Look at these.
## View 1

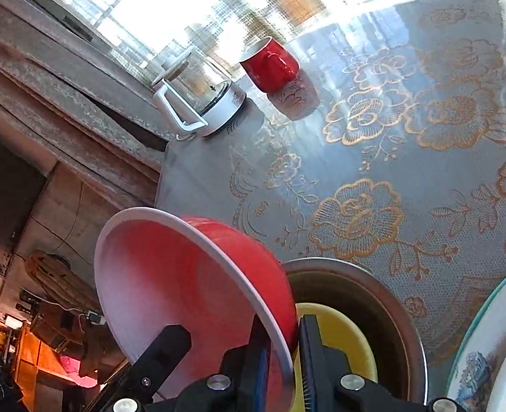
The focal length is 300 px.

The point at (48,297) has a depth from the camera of 1.622 m.
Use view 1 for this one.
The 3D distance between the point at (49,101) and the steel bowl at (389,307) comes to 1.058 m.
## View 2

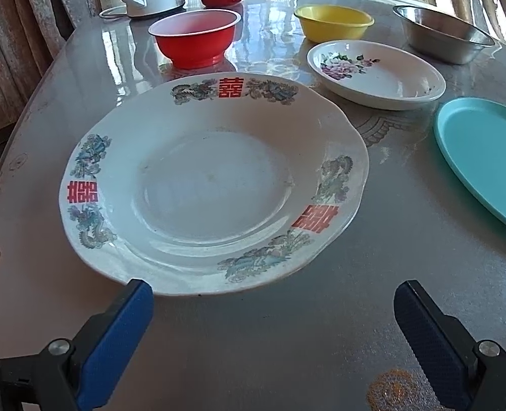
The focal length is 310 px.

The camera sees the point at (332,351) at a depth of 0.140 m.
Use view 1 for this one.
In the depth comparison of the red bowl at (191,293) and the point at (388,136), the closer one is the red bowl at (191,293).
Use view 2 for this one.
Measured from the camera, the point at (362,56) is 0.335 m away.
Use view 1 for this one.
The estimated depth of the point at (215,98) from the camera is 0.564 m.
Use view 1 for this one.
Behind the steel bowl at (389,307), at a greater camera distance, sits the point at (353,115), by 0.205 m.
